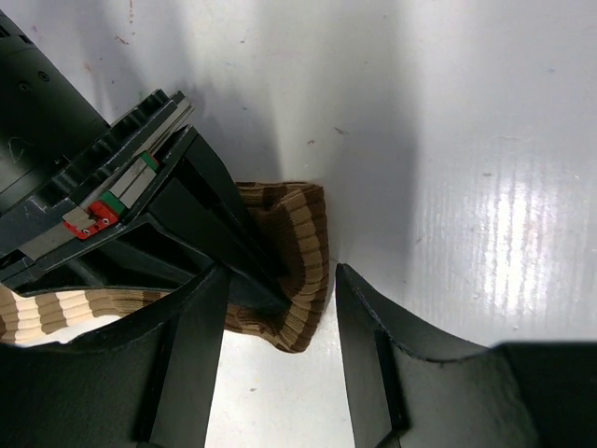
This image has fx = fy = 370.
Prompt: Would you say point (x=24, y=250) lies more than 3 inches from where the camera is?
(A) No (B) Yes
Response: (B) Yes

Prompt: How far away from the viewer does point (x=373, y=258) sit?
(A) 6.6 inches (B) 3.1 inches
Response: (A) 6.6 inches

Prompt: depth check: point (x=448, y=293) beyond point (x=380, y=338)?
(A) Yes (B) No
Response: (A) Yes

Prompt: Is distance camera to point (x=588, y=319) smaller than 3 inches?
(A) No (B) Yes
Response: (A) No

Prompt: Is point (x=415, y=245) nearer the camera than point (x=199, y=247) is?
(A) No (B) Yes
Response: (A) No

Prompt: dist point (x=24, y=250) to point (x=373, y=258)?
(A) 5.4 inches (B) 3.0 inches
Response: (A) 5.4 inches

Prompt: Distance of point (x=588, y=319) relative to point (x=415, y=245)?
(A) 13.7 inches (B) 2.9 inches (C) 6.2 inches (D) 30.0 inches
Response: (B) 2.9 inches

